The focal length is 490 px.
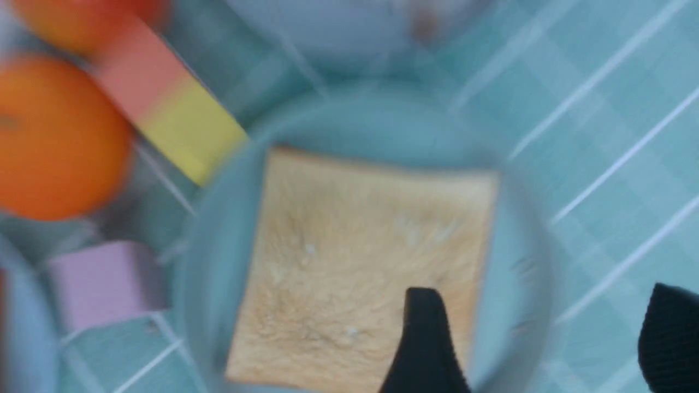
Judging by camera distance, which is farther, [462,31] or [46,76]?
[462,31]

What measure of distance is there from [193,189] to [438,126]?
14.6cm

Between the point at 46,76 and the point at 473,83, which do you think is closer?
the point at 46,76

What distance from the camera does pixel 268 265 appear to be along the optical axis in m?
0.245

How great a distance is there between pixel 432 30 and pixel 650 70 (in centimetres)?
13.2

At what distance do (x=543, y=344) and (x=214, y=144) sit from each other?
207 millimetres

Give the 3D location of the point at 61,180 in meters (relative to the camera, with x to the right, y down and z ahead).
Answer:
(-0.141, -0.011, 0.240)

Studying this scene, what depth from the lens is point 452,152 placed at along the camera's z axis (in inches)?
11.50

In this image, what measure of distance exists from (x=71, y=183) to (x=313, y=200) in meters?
0.119

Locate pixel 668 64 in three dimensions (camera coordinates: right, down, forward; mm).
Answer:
(187, -82, 293)

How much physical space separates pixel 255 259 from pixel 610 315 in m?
0.195

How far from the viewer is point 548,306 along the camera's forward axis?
0.906 feet

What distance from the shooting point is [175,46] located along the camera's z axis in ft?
1.001

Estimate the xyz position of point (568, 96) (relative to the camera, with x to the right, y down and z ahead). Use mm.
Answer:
(128, -63, 294)

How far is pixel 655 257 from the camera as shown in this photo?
0.910 feet

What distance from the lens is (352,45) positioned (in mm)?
289

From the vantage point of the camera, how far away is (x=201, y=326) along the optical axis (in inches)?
10.74

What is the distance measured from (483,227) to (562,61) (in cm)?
13.1

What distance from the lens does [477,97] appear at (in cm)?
29.8

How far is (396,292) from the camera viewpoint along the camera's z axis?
0.778ft
